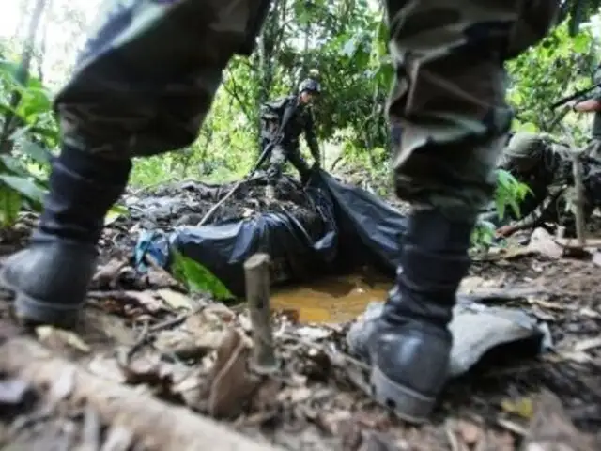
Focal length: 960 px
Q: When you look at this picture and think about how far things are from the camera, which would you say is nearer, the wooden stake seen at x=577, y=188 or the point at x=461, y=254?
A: Of the point at x=461, y=254 and the wooden stake seen at x=577, y=188, the one nearer the lens is the point at x=461, y=254.
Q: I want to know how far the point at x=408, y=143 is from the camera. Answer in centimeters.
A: The point at x=408, y=143 sits 297.1 centimeters from the camera.
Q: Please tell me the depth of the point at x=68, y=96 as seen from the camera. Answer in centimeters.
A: The distance between the lens and the point at x=68, y=96 is 290.6 centimeters.
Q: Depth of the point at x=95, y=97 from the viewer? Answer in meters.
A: From the lens, the point at x=95, y=97 is about 2.897 meters away.
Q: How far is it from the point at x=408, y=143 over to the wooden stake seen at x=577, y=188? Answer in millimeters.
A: Going straight from the point at x=408, y=143 to the wooden stake seen at x=577, y=188 covers 2252 millimeters.
